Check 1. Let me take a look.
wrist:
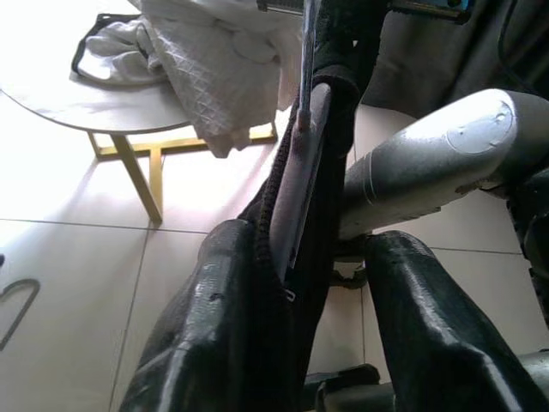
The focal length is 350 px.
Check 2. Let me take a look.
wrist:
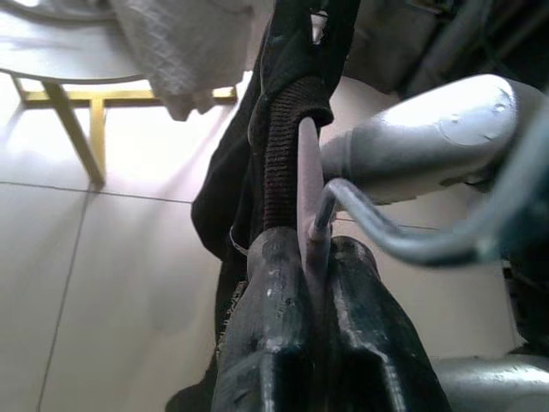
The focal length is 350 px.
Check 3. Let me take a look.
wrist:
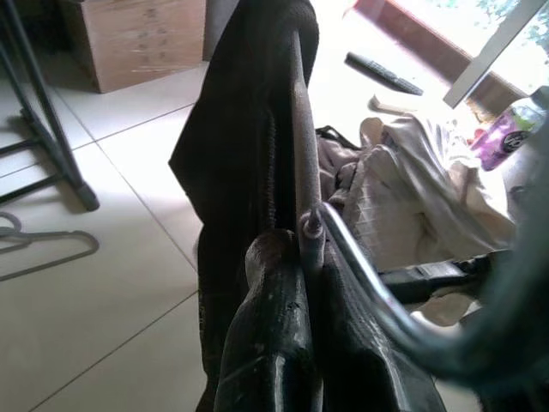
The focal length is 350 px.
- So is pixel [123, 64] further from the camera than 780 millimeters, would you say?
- Yes.
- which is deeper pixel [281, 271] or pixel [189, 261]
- Pixel [189, 261].
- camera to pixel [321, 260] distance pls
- 81 millimeters.
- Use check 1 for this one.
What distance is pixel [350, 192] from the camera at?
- 370 millimeters.
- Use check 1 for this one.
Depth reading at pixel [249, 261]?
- 80 millimeters.
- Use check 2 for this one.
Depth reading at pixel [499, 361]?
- 249 millimeters.
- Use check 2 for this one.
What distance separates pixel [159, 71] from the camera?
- 434 millimeters.
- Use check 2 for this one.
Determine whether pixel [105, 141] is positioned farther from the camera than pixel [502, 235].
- Yes.
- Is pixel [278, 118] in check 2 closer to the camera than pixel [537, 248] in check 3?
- No.
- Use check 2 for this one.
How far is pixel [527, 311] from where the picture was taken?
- 258 millimeters.
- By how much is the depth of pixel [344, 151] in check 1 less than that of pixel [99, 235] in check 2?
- 648 millimeters.
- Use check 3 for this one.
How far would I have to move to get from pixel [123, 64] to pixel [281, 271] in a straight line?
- 1175 millimeters.
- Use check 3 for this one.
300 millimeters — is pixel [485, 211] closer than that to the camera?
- No.
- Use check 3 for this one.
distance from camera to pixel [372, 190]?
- 494 millimeters.
